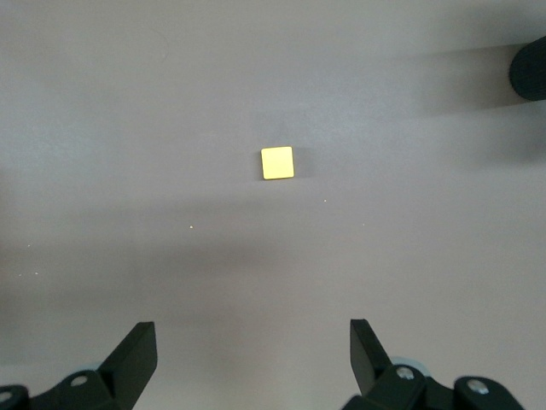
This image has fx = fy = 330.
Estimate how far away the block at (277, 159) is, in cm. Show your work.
True size ≈ 5.0 cm
Edge pixels: (276, 147), (279, 177)
Apparent size = √((279 - 276)² + (177 - 147)²) = 30 px
Distance = focal length · true size / apparent size = 330 · 5.0 / 30 = 55.0 cm
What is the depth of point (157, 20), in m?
0.551
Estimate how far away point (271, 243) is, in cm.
59.8
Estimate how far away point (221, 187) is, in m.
0.587
